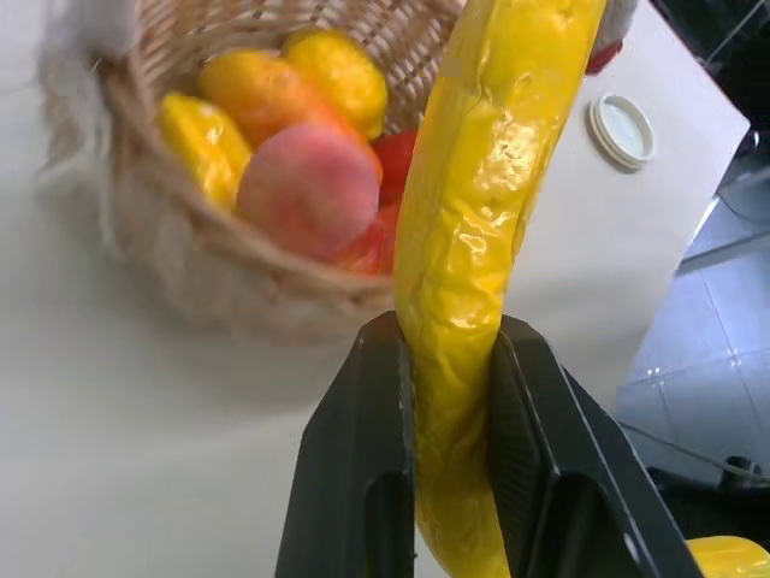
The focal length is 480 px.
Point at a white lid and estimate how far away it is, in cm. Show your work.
Position in the image: (621, 127)
Edge pixels: (599, 98), (647, 161)
Span in the image = sqrt((647 - 599)^2 + (161 - 98)^2) = 79 px
True span ≈ 7.4 cm
Distance from the camera = focal length * true span / span in the image = 480 * 7.4 / 79 = 45.0 cm
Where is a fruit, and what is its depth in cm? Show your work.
Position in the image: (308, 186)
Edge pixels: (257, 149), (365, 231)
Span in the image = sqrt((365 - 257)^2 + (231 - 149)^2) = 136 px
True span ≈ 5.8 cm
Distance from the camera = focal length * true span / span in the image = 480 * 5.8 / 136 = 20.5 cm
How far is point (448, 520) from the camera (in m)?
0.084
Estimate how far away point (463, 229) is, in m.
0.075
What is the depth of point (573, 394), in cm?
6.6
